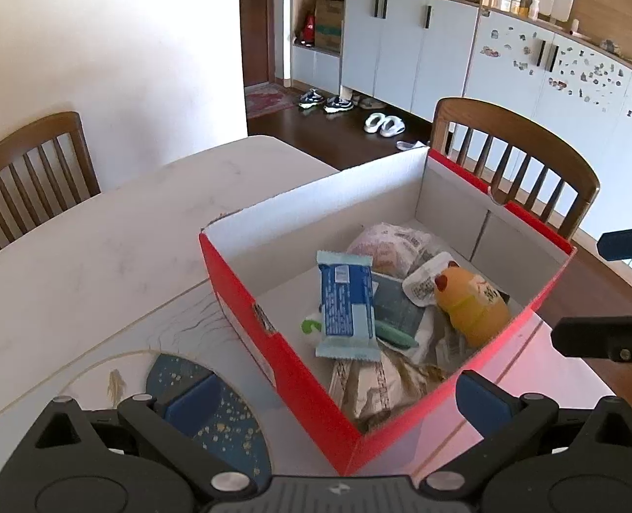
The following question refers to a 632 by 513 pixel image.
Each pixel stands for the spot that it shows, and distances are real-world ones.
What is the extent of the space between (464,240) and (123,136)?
1110mm

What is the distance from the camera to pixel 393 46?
195.3 centimetres

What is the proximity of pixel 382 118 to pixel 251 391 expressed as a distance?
2.242 m

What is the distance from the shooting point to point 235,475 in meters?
0.058

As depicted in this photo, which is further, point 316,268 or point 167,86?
point 167,86

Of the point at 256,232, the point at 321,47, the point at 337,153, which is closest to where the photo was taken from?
the point at 256,232

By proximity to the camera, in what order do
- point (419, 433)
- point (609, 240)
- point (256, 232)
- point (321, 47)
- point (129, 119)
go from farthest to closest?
point (321, 47), point (129, 119), point (256, 232), point (419, 433), point (609, 240)

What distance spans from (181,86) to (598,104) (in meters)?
1.709

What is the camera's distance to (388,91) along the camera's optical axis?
2178 millimetres

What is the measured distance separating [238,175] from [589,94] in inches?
63.28

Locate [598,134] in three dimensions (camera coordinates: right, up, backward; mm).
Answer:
(1273, 595, -1238)

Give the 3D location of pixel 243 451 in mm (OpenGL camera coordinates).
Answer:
(-62, -157, -265)

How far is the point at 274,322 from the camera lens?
35.5 cm

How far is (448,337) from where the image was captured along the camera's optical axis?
0.308 metres

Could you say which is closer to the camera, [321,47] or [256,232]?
[256,232]

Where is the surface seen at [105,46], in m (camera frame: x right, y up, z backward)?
(-0.635, 0.641, -0.831)

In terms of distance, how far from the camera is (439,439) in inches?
10.63

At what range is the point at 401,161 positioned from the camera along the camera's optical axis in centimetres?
38.9

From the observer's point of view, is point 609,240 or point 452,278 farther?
point 452,278

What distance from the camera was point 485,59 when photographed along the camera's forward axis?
1.544 m

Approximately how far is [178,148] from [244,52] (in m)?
1.940

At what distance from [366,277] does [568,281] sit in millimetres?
1548

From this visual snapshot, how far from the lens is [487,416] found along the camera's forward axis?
0.335 feet
